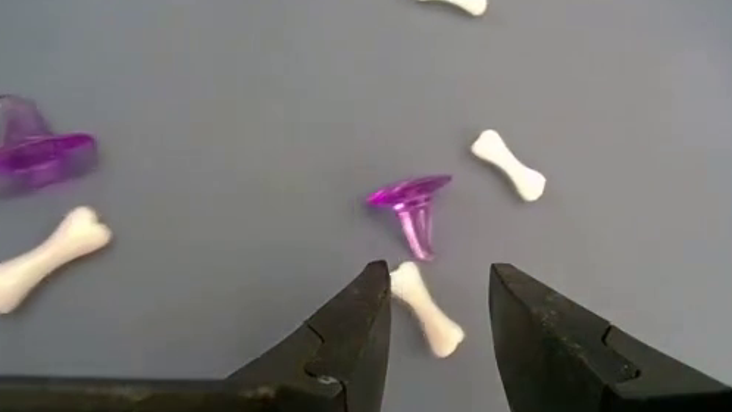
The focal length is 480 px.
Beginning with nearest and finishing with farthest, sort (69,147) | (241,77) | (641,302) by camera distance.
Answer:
(69,147), (241,77), (641,302)

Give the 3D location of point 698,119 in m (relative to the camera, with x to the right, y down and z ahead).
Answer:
(0.129, -0.033, 0.179)

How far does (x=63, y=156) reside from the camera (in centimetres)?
10.3

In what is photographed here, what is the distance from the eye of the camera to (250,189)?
0.384 feet

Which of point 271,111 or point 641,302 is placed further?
point 641,302

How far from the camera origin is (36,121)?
0.10m

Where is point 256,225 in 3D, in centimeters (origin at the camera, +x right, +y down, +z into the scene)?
(-2.6, 0.5, 11.5)

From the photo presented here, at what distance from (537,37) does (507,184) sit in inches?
2.29

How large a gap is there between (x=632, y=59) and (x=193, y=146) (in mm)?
160

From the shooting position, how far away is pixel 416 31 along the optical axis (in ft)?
0.48

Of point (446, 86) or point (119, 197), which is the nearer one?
point (119, 197)

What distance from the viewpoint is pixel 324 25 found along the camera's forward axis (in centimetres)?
13.7

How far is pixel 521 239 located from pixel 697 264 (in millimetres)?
72

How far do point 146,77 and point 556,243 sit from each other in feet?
0.40

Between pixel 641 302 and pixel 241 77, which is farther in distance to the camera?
pixel 641 302

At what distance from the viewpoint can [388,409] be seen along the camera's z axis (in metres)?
0.11

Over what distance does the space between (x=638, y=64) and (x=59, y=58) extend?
18.7 centimetres

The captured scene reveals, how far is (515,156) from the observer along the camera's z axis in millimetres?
145

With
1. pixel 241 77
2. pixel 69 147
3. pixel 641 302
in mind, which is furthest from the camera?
pixel 641 302

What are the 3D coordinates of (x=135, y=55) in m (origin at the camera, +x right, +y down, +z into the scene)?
(-0.056, -0.037, 0.118)

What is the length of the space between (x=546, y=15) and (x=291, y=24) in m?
0.09

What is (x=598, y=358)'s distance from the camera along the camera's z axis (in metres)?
0.06

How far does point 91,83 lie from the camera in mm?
113
